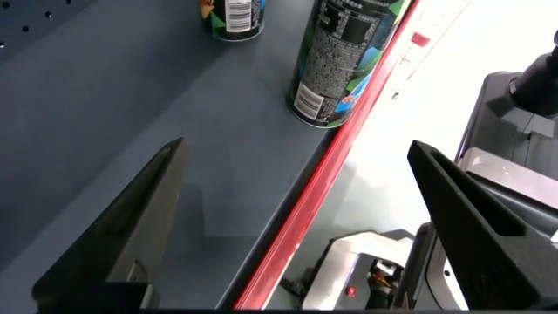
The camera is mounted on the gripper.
Which is closer to the camera if you compare pixel (307,179) and pixel (275,23)?
Answer:
pixel (307,179)
Between the shelf at (114,78) and the spot at (338,57), which is further from where the shot was taken?
Answer:
the shelf
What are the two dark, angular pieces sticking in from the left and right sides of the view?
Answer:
They are the fingers of the gripper that the camera is mounted on.
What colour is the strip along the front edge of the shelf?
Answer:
Red
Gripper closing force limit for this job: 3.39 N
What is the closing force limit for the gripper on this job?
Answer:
The gripper's closing force limit is 3.39 N.
So how far away from us is pixel (234,33) in this picture?
Answer:
~28.9cm
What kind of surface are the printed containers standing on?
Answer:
They are standing on a dark grey shelf.
Distance of pixel (207,188) from the lens?
Answer:
~23.0cm
